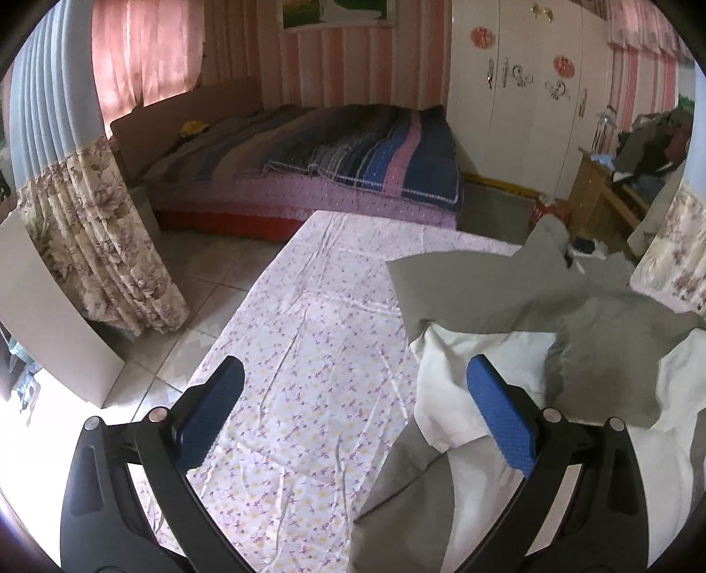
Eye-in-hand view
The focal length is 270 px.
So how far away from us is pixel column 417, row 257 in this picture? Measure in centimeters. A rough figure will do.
31 centimeters.

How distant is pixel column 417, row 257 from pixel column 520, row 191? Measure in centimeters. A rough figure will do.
254 centimeters.

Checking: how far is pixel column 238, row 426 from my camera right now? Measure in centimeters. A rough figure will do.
20 centimeters.

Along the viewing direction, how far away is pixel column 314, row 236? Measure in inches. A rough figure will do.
16 inches.

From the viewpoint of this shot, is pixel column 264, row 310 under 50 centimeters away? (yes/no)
Yes.

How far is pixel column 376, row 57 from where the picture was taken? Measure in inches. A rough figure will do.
84 inches.

